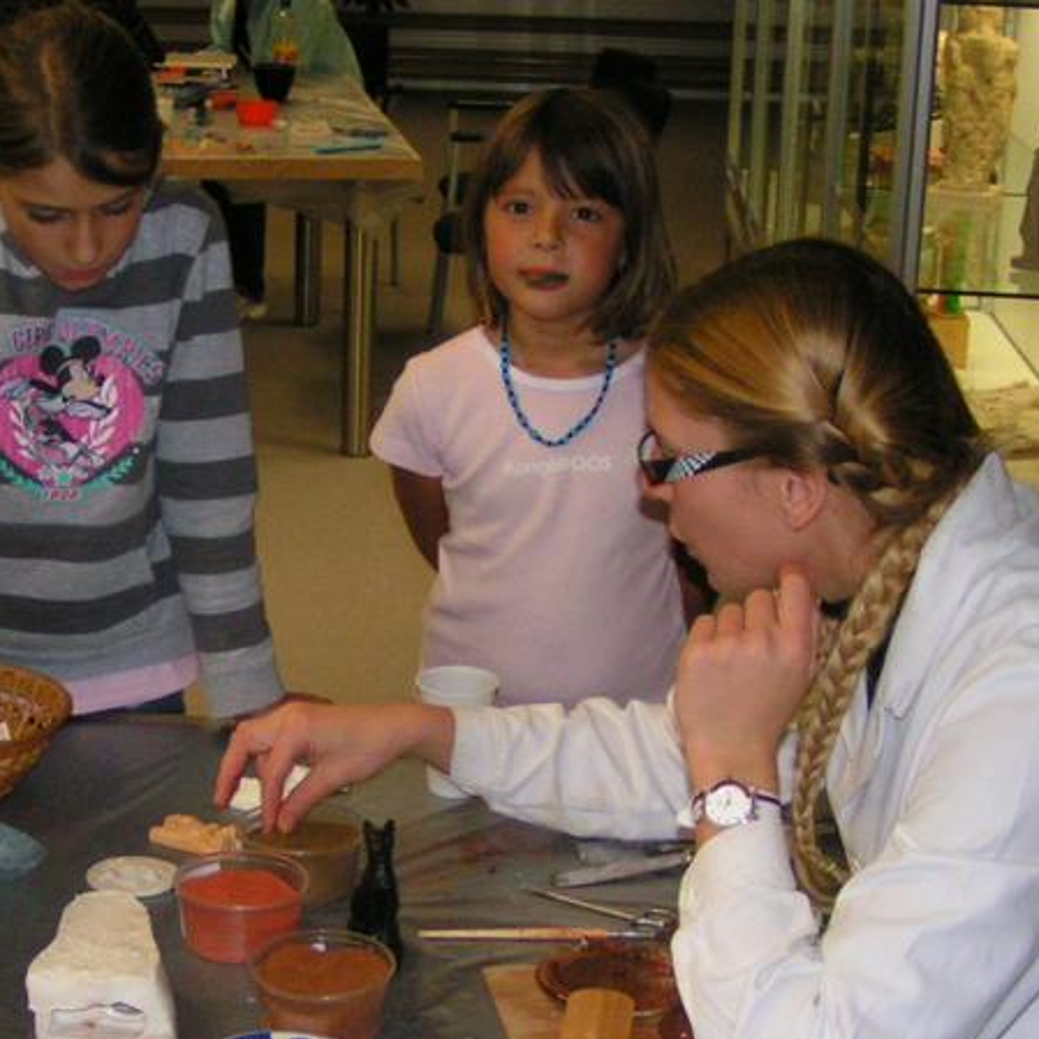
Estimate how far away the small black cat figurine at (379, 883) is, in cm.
173.6
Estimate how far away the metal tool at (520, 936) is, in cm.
175.2
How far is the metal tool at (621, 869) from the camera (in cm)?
189.0
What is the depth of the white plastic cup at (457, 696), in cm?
212.3
